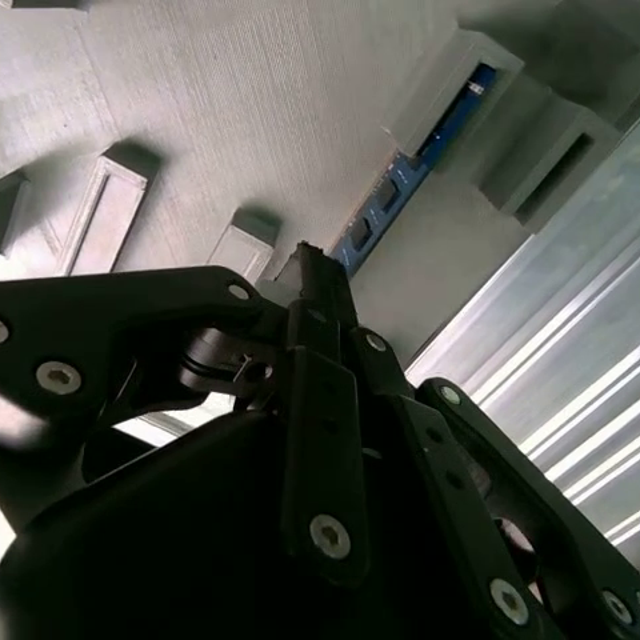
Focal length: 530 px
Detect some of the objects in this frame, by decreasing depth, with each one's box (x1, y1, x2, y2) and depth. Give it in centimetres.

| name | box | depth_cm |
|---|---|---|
| gray slotted block | [208, 209, 279, 284] | 18.2 |
| gray slotted block | [57, 145, 157, 275] | 17.5 |
| blue circuit board | [331, 64, 497, 277] | 15.8 |
| gray slotted block | [384, 29, 524, 156] | 14.9 |
| gray slotted block | [480, 96, 620, 232] | 14.8 |

